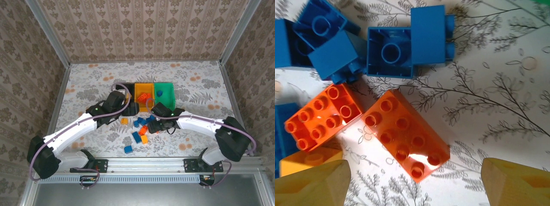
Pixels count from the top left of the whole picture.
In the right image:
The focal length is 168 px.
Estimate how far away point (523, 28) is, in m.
0.11
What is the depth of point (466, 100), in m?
0.12
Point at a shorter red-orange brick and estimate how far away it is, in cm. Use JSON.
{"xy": [320, 122], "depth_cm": 12.8}
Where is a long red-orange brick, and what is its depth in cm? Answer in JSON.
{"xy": [404, 135], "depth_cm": 11.5}
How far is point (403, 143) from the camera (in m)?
0.12
